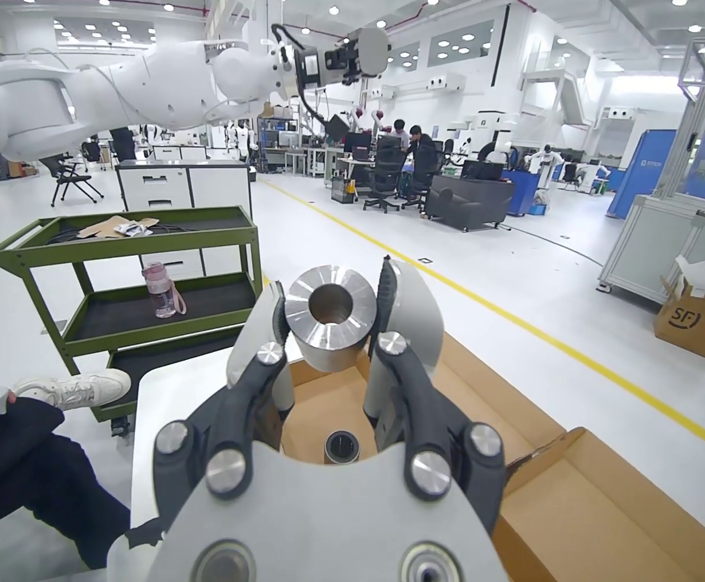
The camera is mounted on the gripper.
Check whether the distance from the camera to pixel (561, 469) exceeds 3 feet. No
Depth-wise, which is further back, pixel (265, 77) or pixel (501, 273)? pixel (501, 273)
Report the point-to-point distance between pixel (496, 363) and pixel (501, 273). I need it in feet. 4.1
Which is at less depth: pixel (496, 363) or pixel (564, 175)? pixel (496, 363)
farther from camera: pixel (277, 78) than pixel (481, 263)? No
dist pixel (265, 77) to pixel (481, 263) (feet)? 8.5
